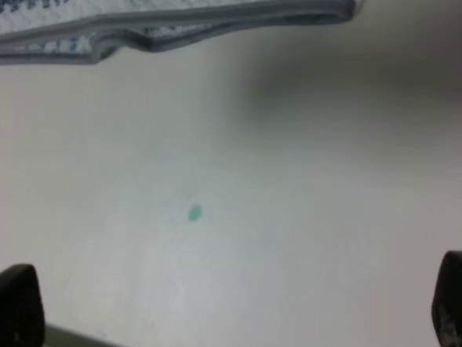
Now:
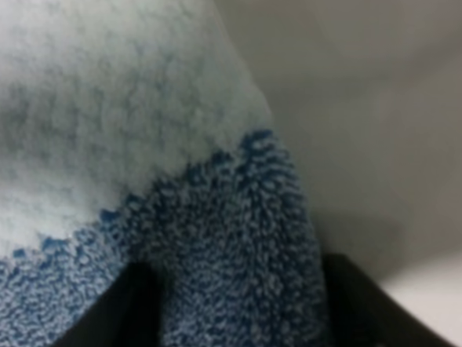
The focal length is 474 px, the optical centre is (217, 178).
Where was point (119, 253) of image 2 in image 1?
out of view
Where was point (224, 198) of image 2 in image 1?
out of view
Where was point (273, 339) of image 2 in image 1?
out of view
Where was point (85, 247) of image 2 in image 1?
out of view
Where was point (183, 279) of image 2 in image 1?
out of view
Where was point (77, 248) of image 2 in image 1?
out of view
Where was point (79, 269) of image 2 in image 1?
out of view
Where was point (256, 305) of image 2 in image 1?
out of view
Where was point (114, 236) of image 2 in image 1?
out of view
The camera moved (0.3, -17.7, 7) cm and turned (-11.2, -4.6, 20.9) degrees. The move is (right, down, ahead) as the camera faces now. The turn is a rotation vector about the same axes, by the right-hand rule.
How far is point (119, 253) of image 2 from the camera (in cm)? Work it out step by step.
Same point in image 1: out of view, so can't triangulate
Depth ≈ 11.2 cm
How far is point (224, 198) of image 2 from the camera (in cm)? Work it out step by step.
Same point in image 1: out of view, so can't triangulate
Depth ≈ 10.5 cm
